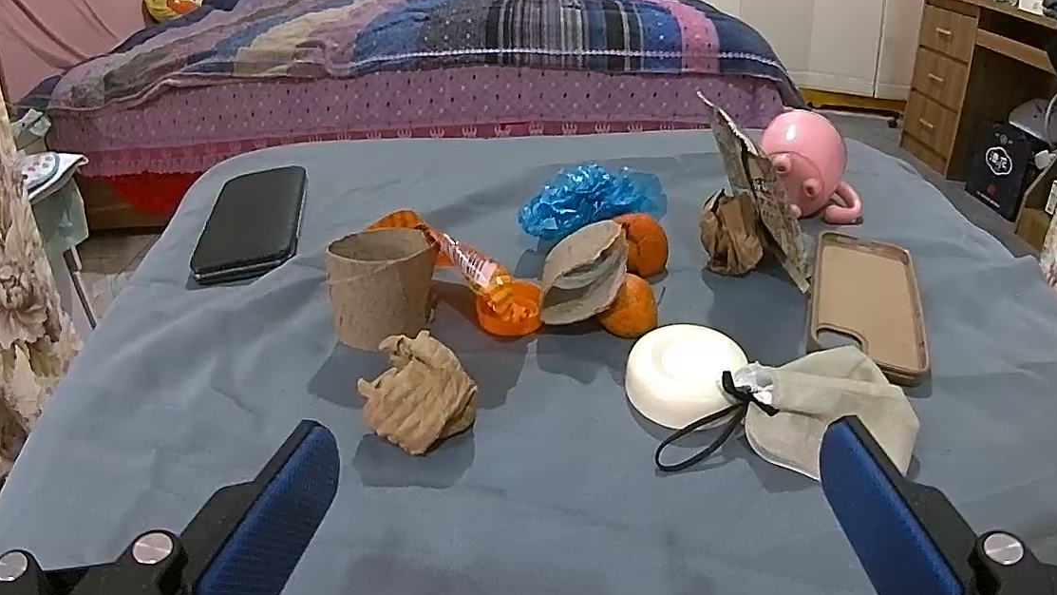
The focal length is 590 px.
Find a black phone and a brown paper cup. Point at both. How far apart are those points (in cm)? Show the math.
Black phone: at (251, 229), depth ≈ 38.7 cm
Brown paper cup: at (377, 272), depth ≈ 28.3 cm
Offset in the image plane ≈ 14.3 cm
Depth offset = 38.7 - 28.3 = 10.4 cm
Total distance = √(offset in the image plane² + depth offset²) = √(14.3² + 10.4²) = 17.7 cm
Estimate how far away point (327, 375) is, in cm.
28.3
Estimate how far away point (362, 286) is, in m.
0.286
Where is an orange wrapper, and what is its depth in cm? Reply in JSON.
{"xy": [504, 302], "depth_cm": 28.5}
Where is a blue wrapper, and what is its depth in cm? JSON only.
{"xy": [583, 195], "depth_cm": 39.3}
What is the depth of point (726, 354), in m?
0.279
